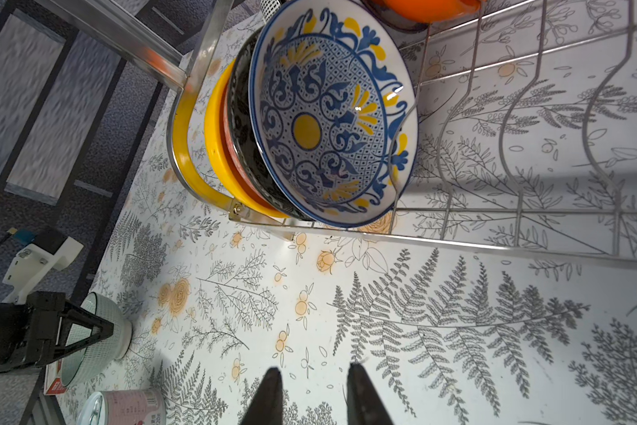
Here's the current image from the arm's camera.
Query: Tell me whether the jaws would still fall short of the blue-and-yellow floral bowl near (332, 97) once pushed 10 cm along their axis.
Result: Yes.
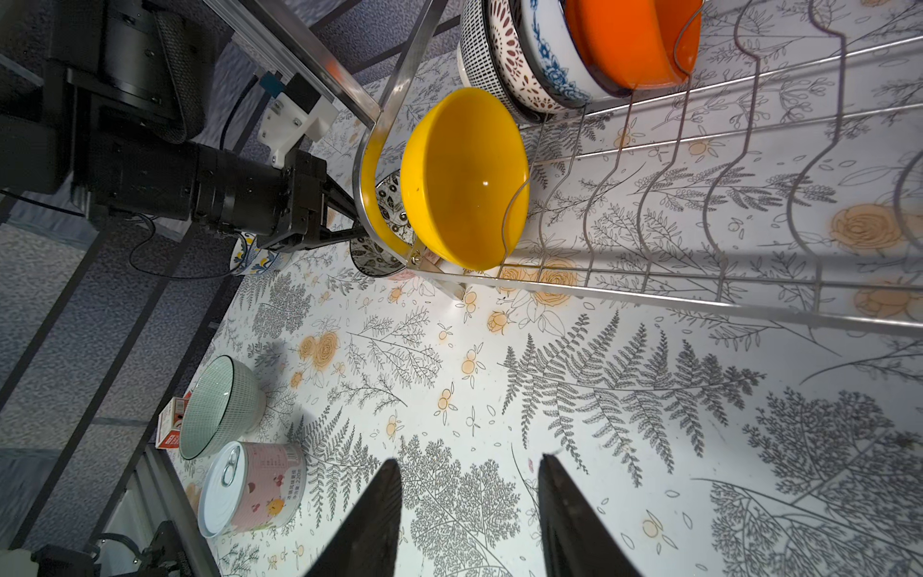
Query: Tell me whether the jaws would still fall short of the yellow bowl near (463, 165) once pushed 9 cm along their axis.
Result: Yes.
